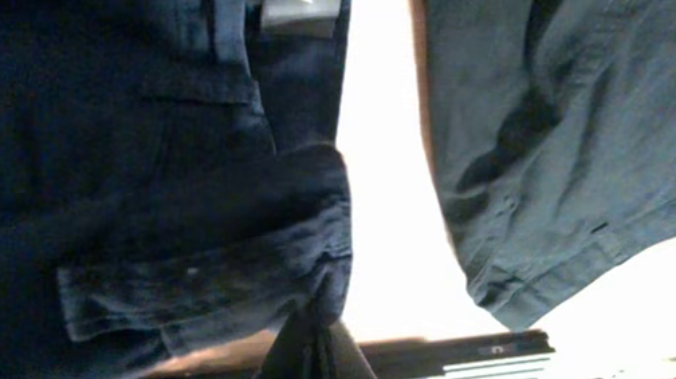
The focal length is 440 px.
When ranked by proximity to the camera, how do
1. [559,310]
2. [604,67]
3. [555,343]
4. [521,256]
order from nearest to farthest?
[604,67]
[521,256]
[559,310]
[555,343]

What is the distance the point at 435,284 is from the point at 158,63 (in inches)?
9.89

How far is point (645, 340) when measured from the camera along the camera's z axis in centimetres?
43.9

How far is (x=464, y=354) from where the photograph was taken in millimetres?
394

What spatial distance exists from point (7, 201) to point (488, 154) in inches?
8.59

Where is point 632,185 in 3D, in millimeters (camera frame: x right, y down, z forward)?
(177, -3, 271)

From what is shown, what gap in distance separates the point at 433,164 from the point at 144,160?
15.5cm

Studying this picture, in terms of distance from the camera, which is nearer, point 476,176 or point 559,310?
point 476,176

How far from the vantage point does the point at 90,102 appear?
167 mm

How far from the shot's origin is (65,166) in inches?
6.74

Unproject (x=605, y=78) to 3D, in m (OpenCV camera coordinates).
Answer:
(0.125, -0.052, 0.208)

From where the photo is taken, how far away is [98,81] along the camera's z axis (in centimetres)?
16.5

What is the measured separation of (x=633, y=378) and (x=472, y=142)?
0.448m

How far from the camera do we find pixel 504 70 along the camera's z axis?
7.61 inches

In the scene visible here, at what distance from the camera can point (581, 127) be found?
0.231 metres

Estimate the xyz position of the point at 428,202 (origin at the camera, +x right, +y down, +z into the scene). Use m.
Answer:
(0.055, 0.008, 0.272)

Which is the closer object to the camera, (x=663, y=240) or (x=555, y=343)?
(x=663, y=240)

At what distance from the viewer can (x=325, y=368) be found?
68mm

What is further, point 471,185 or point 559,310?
point 559,310

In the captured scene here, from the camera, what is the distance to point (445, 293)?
0.343m

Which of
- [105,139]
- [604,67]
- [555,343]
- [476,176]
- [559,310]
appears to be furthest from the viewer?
[555,343]

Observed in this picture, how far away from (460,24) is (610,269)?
248 millimetres

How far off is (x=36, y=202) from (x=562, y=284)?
0.336 metres
